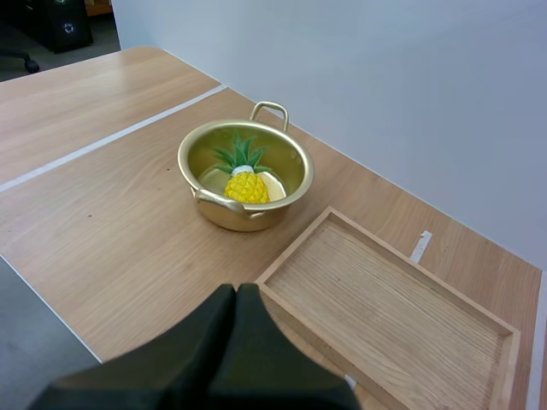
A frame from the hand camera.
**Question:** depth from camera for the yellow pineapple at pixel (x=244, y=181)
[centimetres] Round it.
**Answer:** 40 centimetres.

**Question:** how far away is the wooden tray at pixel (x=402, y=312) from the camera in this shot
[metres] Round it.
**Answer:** 0.37 metres.

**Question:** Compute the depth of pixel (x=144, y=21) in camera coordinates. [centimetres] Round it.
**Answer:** 68 centimetres.

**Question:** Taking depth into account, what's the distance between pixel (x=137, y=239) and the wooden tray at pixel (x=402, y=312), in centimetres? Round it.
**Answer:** 31 centimetres.

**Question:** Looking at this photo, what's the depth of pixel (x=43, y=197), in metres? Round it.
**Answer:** 0.40 metres.

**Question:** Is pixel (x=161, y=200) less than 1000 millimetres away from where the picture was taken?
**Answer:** Yes.

